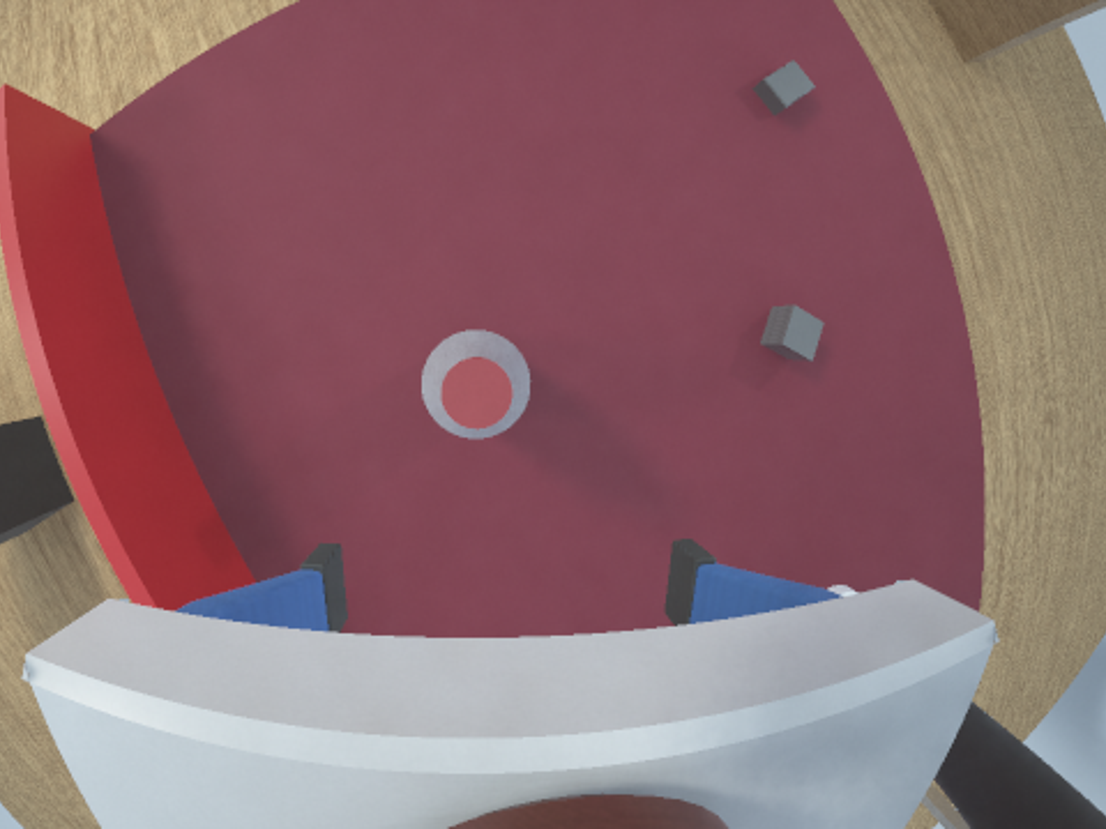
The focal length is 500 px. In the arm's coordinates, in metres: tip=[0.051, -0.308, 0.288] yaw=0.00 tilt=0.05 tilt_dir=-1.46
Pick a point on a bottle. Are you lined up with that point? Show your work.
Bottle: at (475, 383)
Where the gripper would land: (486, 432)
Gap right in the picture ≈ -0.008 m
Gap up in the picture ≈ 0.049 m
Picture right, in the arm's axes = (cos(yaw), sin(yaw)) = (cos(0.00), sin(0.00)) = (1.000, 0.000)
Picture up, in the arm's axes = (-sin(yaw), cos(yaw)) = (0.000, 1.000)
Move = gap right * picture right + gap up * picture up = -0.008 * (1.000, 0.000) + 0.049 * (0.000, 1.000) = (-0.008, 0.049) m
New position = tip + move = (0.051, -0.308) + (-0.008, 0.049) = (0.043, -0.259) m
Length of the move = sqrt((-0.008)^2 + 0.049^2) = 0.050 m
Lined up (within 0.02 m)? 0.050 >= 0.02, so no
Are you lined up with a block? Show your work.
Block: at (791, 332)
Where the gripper would land: (486, 432)
Gap right in the picture ≈ 0.234 m
Gap up in the picture ≈ 0.082 m
Picture right, in the arm's axes = (cos(yaw), sin(yaw)) = (cos(0.00), sin(0.00)) = (1.000, 0.000)
Picture up, in the arm's axes = (-sin(yaw), cos(yaw)) = (0.000, 1.000)
Move = gap right * picture right + gap up * picture up = 0.234 * (1.000, 0.000) + 0.082 * (0.000, 1.000) = (0.234, 0.082) m
New position = tip + move = (0.051, -0.308) + (0.234, 0.082) = (0.285, -0.226) m
Length of the move = sqrt(0.234^2 + 0.082^2) = 0.248 m
Lined up (within 0.02 m)? 0.248 >= 0.02, so no
